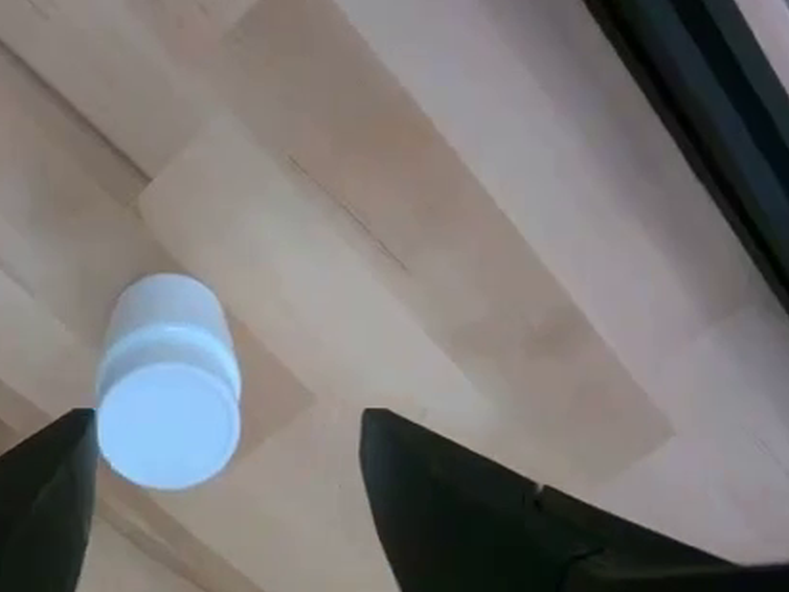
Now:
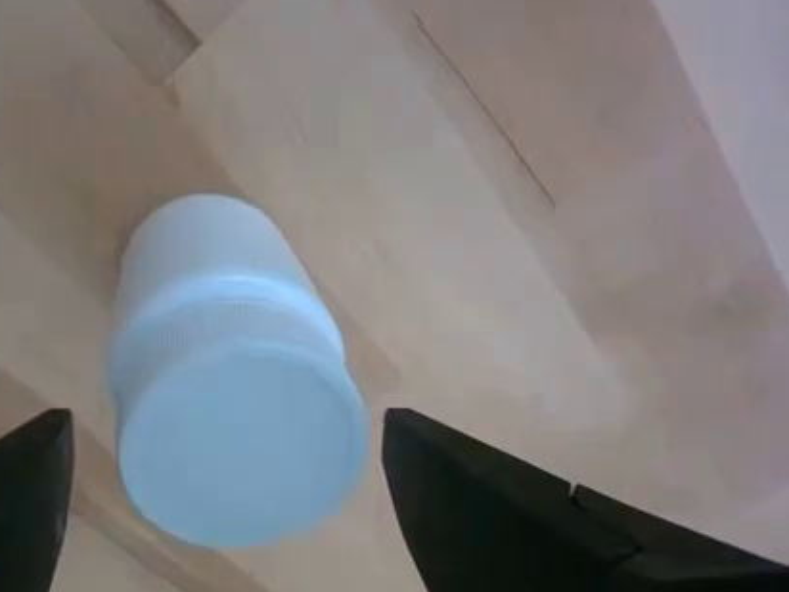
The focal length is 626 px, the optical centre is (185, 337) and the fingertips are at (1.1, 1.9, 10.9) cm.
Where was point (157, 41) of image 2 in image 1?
[125, 180]
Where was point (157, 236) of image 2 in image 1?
[130, 301]
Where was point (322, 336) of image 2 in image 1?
[216, 361]
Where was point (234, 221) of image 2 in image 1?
[180, 290]
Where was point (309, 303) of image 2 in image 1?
[217, 344]
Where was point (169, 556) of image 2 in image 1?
[157, 539]
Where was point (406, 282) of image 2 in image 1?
[309, 328]
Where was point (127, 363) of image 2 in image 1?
[104, 381]
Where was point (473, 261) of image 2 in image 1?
[356, 313]
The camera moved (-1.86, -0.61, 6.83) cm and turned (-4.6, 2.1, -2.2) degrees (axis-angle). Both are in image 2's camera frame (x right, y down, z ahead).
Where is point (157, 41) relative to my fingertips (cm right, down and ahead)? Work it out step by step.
In image 1: (125, 180)
Lens distortion: small
Corrected for the turn = (125, 180) rotated by (4.6, -2.1, 2.2) degrees = (107, 122)
Shift in y = 122 - 41 = 81 px
Pixels from centre = 122 - 337 = -215 px
Depth = (focal length * move down - pixels from centre * move ahead) / shift = (626 * (-0.61) - (-215) * 6.83) / 81 = (-381.86 - (-1468.45)) / 81 = 1086.59 / 81 = 13.4 cm
Right of the camera = (x - centre x) * depth / focal length = (157 - 185) * 13.4 / 626 = -0.6 cm
Down from the camera = (y - centre y) * depth / focal length = (41 - 337) * 13.4 / 626 = -6.3 cm
From the fingertips = (right, down, depth) - fingertips = (-0.6, -6.3, 13.4) - (1.1, 1.9, 10.9) = (-1.7, -8.2, 2.5) cm
Is that point where the fingertips would close? no
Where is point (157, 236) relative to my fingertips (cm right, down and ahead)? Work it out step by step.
In image 1: (130, 301)
Lens distortion: small
Corrected for the turn = (130, 301) rotated by (4.6, -2.1, 2.2) degrees = (109, 247)
Shift in x = 109 - 157 = -48 px
Pixels from centre = 109 - 185 = -76 px
Depth = (focal length * move right - pixels from centre * move ahead) / shift = (626 * (-1.86) - (-76) * 6.83) / (-48) = (-1164.36 - (-519.08)) / (-48) = -645.28 / (-48) = 13.4 cm
Right of the camera = (x - centre x) * depth / focal length = (157 - 185) * 13.4 / 626 = -0.6 cm
Down from the camera = (y - centre y) * depth / focal length = (236 - 337) * 13.4 / 626 = -2.2 cm
From the fingertips = (right, down, depth) - fingertips = (-0.6, -2.2, 13.4) - (1.1, 1.9, 10.9) = (-1.7, -4.1, 2.5) cm
Is that point where the fingertips would close? no
